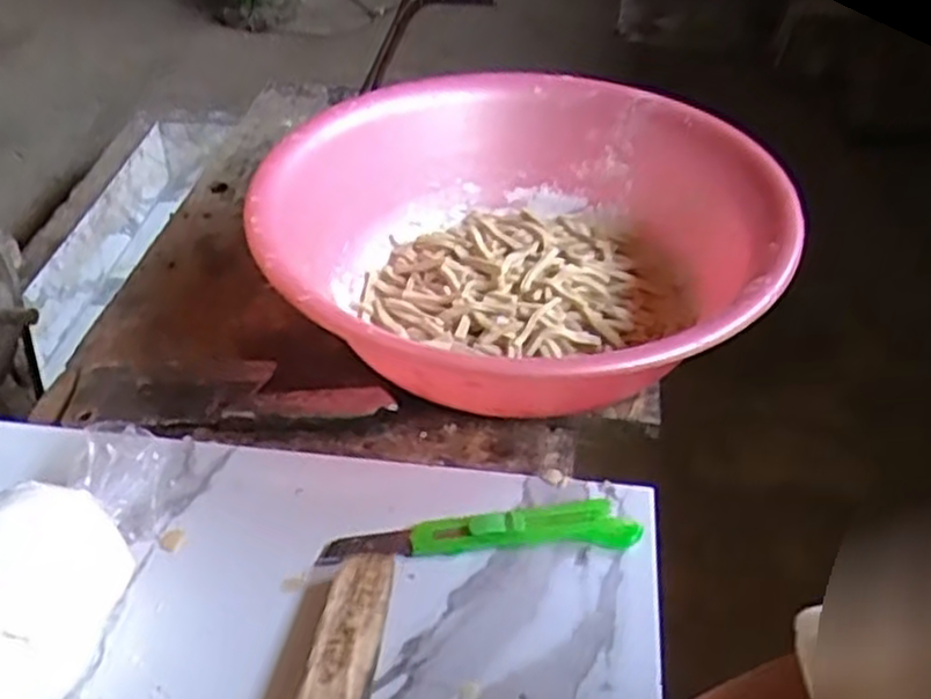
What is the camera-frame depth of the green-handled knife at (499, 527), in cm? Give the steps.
Edges: (326, 546), (642, 527)
Physical size across the view ~ 20.0 cm
Apparent size = sqrt((642 - 326)**2 + (546 - 527)**2) = 317 px
Focal length ~ 860 px
Depth = focal length * physical size / apparent size = 860 * 20.0 / 317 = 54.3 cm
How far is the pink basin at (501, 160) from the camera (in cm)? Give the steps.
Edges: (246, 244), (805, 244)
Physical size across the view ~ 44.8 cm
Apparent size = 805 - 246 = 559 px
Depth = focal length * physical size / apparent size = 860 * 44.8 / 559 = 68.9 cm
